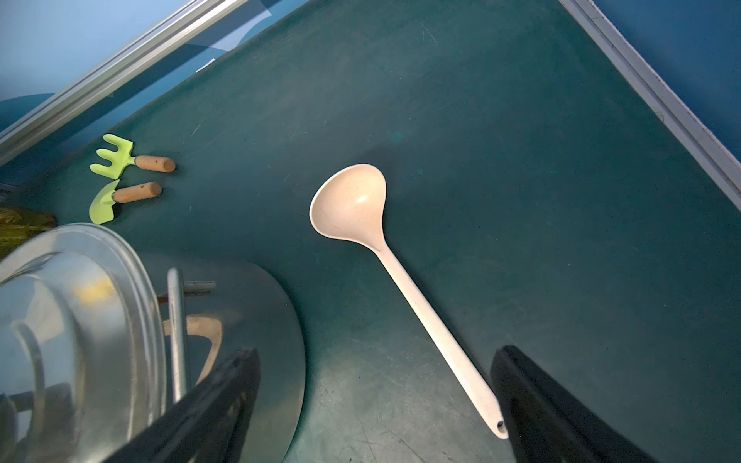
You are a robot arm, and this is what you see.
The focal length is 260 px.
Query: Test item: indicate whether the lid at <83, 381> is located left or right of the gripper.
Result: I'm going with left.
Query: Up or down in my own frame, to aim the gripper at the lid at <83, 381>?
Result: It's down.
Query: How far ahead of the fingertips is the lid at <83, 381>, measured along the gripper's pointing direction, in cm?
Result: That'd be 2.5 centimeters.
